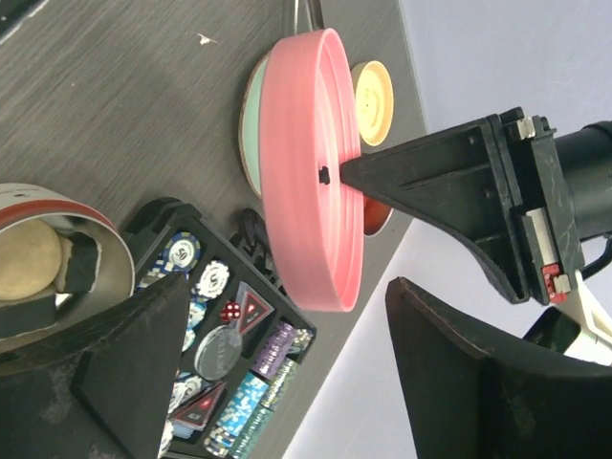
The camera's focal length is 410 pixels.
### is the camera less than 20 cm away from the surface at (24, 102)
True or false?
False.

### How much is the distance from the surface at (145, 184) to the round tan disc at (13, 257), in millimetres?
Approx. 139 mm.

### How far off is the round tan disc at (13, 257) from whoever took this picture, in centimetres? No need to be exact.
Approx. 25 cm.

